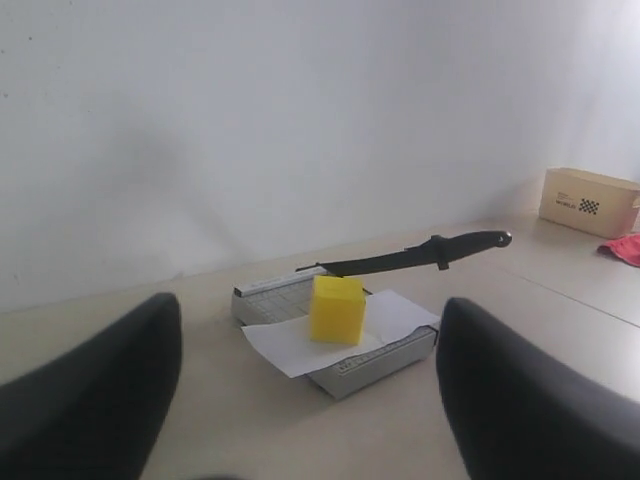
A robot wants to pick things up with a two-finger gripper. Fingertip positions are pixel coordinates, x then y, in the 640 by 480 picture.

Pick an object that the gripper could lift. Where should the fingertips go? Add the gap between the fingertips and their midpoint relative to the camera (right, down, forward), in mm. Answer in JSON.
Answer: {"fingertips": [[302, 305], [369, 312]], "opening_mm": 85, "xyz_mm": [28, 114, 608]}

